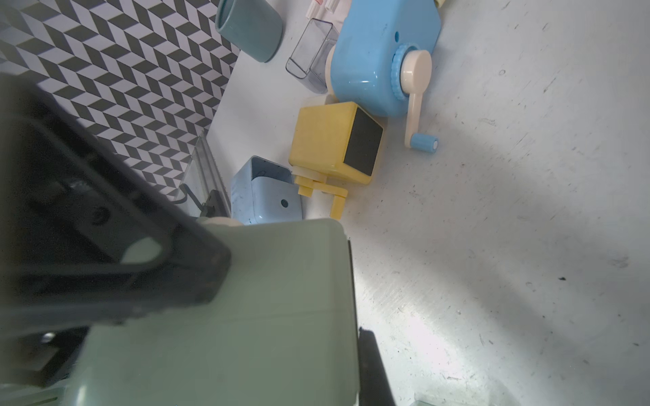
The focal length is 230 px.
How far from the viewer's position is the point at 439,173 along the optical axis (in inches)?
6.60

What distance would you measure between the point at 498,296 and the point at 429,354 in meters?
0.06

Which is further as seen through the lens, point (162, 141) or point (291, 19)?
point (162, 141)

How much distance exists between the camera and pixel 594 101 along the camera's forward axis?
12.3 cm

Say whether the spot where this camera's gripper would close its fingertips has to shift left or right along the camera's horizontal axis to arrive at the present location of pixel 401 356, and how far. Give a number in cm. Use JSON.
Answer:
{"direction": "right", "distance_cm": 4.4}

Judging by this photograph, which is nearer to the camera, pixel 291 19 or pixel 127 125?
pixel 291 19

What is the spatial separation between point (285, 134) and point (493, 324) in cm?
28.5

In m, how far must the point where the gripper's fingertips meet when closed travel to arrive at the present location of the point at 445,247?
0.10

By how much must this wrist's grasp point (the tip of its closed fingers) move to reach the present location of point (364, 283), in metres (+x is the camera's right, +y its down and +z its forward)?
(0.021, 0.008, 0.097)

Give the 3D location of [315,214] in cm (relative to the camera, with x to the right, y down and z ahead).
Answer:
(-2.0, 0.7, 24.3)

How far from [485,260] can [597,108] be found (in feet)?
0.32

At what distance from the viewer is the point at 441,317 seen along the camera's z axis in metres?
0.15

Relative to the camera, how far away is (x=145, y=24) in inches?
16.58

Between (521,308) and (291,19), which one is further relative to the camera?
(291,19)

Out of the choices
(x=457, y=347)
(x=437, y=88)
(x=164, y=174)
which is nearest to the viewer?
(x=457, y=347)

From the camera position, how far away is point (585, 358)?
0.11 metres

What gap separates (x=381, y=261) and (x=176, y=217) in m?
0.15

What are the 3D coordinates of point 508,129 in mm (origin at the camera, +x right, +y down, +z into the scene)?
(112, -47, 146)

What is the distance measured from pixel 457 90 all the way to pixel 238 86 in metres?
0.43

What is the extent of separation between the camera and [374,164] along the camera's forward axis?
0.20 metres

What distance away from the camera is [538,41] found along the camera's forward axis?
0.469 ft

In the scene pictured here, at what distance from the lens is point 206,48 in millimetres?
483

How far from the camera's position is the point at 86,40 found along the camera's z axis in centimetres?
40.0

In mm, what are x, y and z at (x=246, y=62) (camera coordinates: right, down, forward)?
(-168, -263, 439)

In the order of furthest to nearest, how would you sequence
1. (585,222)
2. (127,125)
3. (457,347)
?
(127,125) → (457,347) → (585,222)

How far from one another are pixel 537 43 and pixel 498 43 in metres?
0.02

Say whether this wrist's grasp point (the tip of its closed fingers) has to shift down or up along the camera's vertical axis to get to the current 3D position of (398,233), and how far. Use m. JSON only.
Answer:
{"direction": "up", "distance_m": 0.032}
